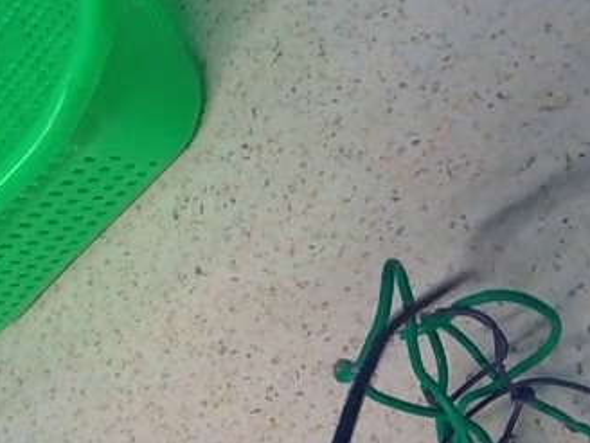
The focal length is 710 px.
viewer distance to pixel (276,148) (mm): 303
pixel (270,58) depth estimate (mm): 313
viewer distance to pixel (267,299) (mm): 290
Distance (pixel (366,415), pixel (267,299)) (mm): 64
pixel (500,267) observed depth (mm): 238
